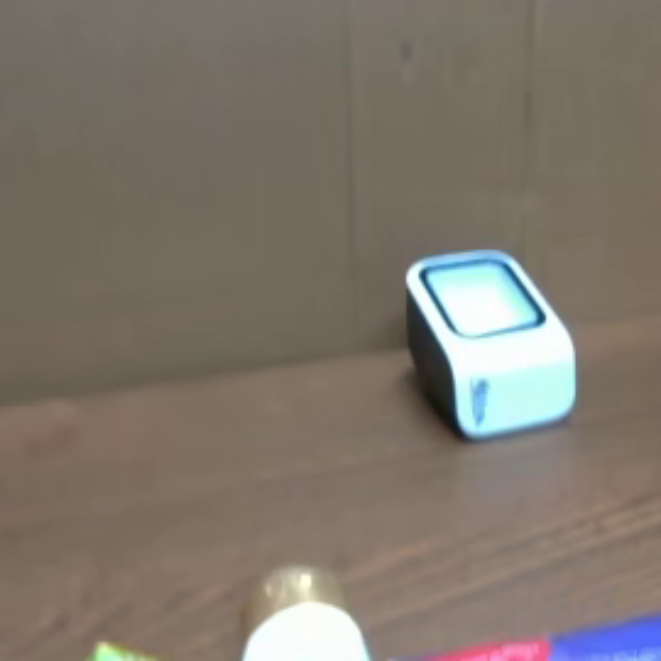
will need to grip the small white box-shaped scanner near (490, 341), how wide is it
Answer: 105mm
